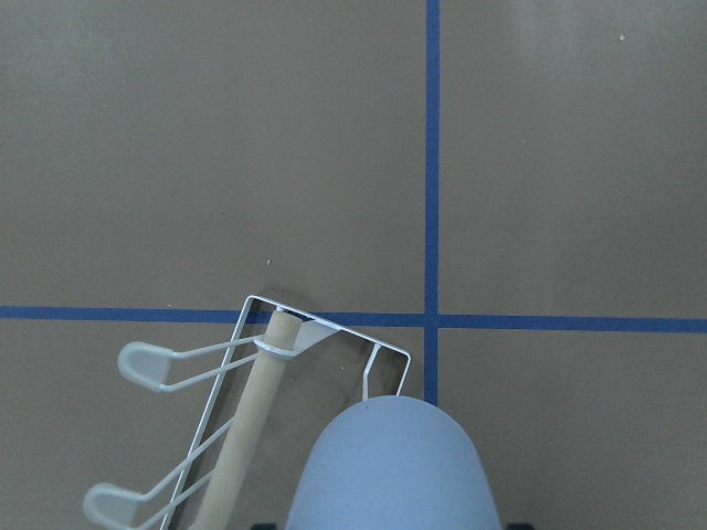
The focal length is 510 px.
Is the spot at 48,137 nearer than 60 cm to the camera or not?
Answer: Yes.
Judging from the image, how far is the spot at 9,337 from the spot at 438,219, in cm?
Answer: 36 cm.
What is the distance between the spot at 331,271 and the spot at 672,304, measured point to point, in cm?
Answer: 25 cm.
